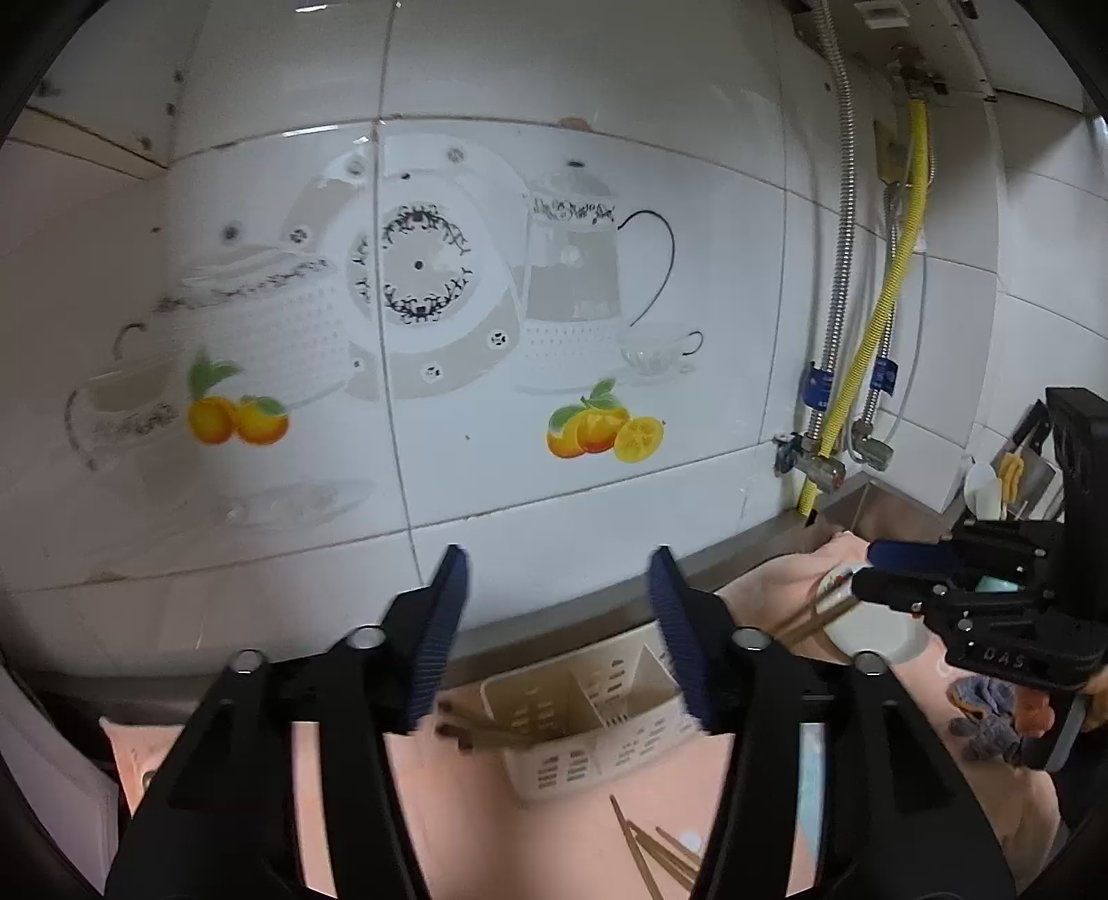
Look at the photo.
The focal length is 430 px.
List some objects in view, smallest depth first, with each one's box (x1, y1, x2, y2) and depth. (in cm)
wooden chopstick: [777, 595, 861, 650]; 23.9 cm
white plastic basket: [481, 623, 697, 802]; 31.9 cm
white plate: [817, 564, 930, 665]; 37.0 cm
metal valve: [773, 433, 846, 493]; 40.9 cm
metal valve: [850, 419, 894, 471]; 42.9 cm

